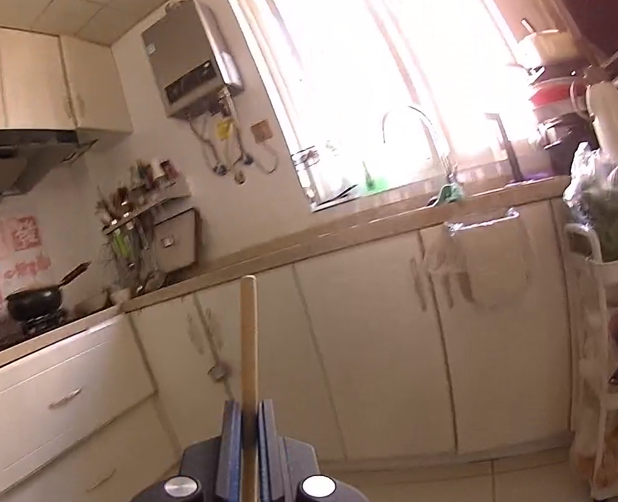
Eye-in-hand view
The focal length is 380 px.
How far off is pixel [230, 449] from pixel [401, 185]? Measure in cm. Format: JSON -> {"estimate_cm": 151.0}
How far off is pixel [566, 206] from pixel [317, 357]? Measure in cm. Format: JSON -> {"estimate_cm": 82.5}
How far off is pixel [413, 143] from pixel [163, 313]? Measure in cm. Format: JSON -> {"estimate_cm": 118.8}
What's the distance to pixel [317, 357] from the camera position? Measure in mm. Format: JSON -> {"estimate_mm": 1094}
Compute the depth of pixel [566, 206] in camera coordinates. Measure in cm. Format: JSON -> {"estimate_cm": 80.0}
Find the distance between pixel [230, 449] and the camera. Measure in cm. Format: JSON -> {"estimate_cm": 8.4}
